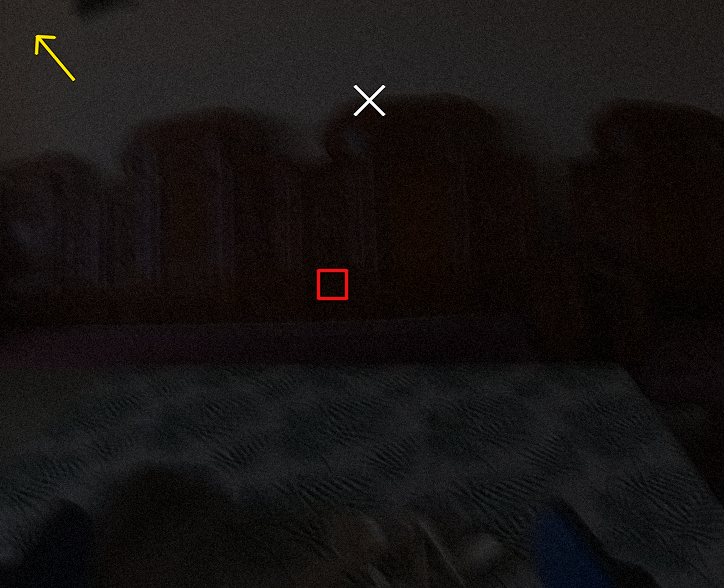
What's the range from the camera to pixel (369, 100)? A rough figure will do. Around 1.5 m.
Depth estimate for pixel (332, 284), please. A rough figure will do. Roughly 1.6 m.
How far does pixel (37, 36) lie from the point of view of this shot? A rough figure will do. Around 1.6 m.
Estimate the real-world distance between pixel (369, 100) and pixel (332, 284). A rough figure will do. I get 0.6 m.
